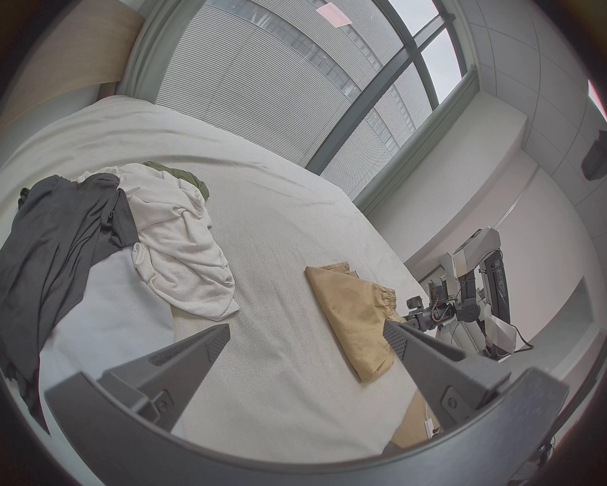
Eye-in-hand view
greater camera distance (the spot at (x=427, y=142), the spot at (x=340, y=262)) = The spot at (x=427, y=142).
relative depth the spot at (x=433, y=310) wrt the spot at (x=244, y=314) = 12 cm.
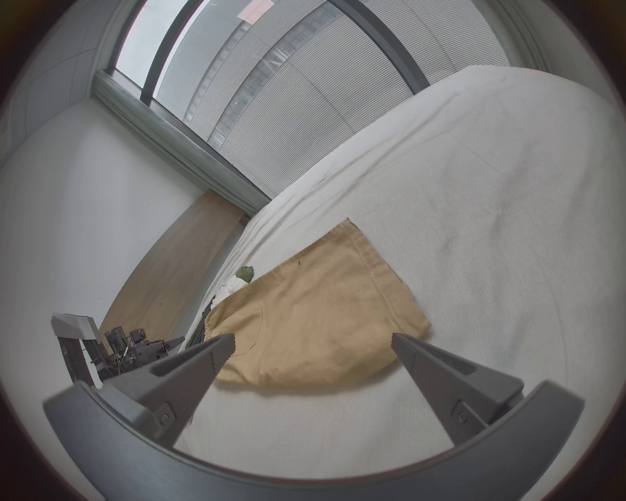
greater camera distance (the spot at (x=244, y=107), the spot at (x=215, y=218)) = The spot at (x=215, y=218).
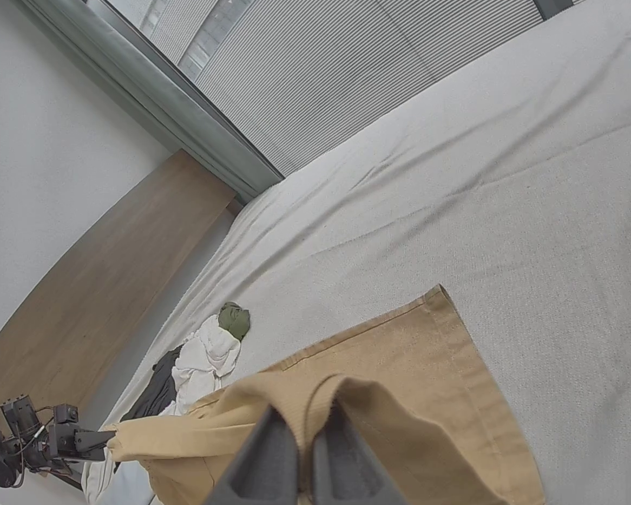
greater camera distance (the spot at (x=400, y=337), the spot at (x=475, y=12)) = The spot at (x=475, y=12).
